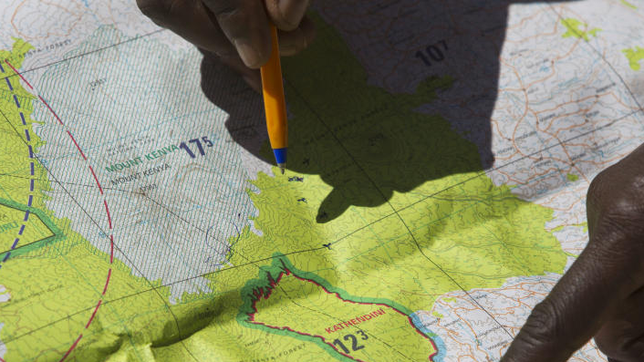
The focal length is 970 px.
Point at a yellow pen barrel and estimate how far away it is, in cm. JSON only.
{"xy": [275, 100], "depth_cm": 39.1}
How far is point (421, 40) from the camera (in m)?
0.448
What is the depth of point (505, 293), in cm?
38.2
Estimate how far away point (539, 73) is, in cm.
44.5
